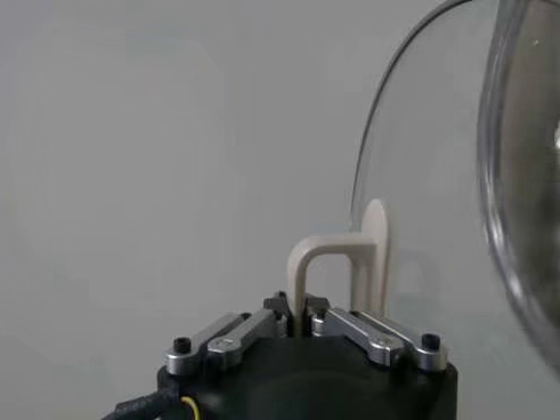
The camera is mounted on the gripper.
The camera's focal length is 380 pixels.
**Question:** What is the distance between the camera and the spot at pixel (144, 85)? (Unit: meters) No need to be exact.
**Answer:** 0.53

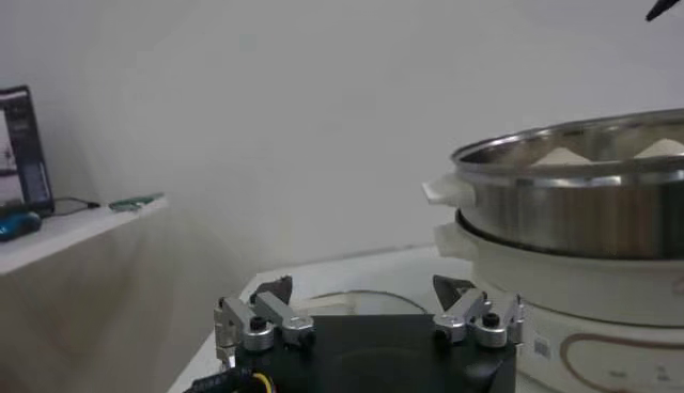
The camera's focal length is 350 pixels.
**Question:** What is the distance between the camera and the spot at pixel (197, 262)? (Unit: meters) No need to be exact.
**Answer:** 0.79

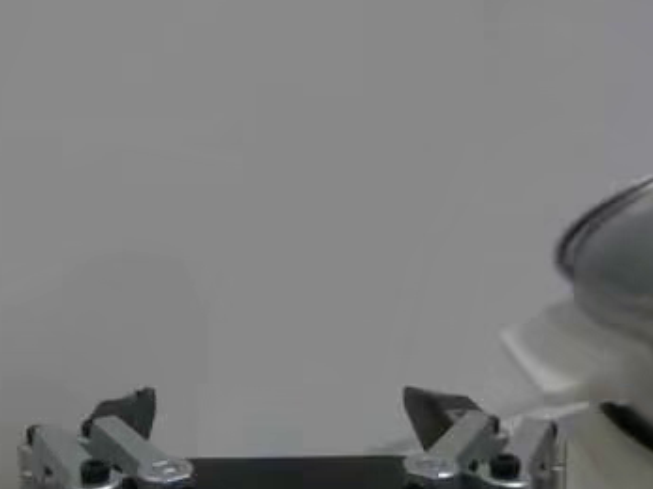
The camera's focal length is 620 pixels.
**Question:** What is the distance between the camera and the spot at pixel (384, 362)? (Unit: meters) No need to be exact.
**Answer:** 0.63

